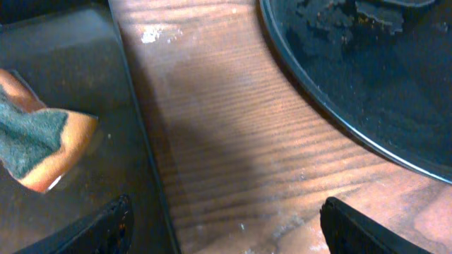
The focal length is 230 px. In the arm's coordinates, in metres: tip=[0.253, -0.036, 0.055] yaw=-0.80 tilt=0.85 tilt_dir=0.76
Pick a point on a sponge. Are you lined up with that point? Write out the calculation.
Sponge: pixel (46, 134)
Where the gripper would land if lowered vertically: (224, 213)
Error right in the image ~ -0.110 m
Error up in the image ~ 0.043 m
Image right, in the arm's axes = (cos(yaw), sin(yaw)) = (cos(-0.80), sin(-0.80)) = (0.697, -0.717)
Image up, in the arm's axes = (-sin(yaw), cos(yaw)) = (0.717, 0.697)
Move = error right * image right + error up * image up = -0.110 * (0.697, -0.717) + 0.043 * (0.717, 0.697) = (-0.046, 0.109) m
Target = tip + move = (0.253, -0.036) + (-0.046, 0.109) = (0.207, 0.073) m
Length of the move = sqrt((-0.046)**2 + 0.109**2) = 0.118 m
Lined up (within 0.02 m)? 0.118 >= 0.02, so no
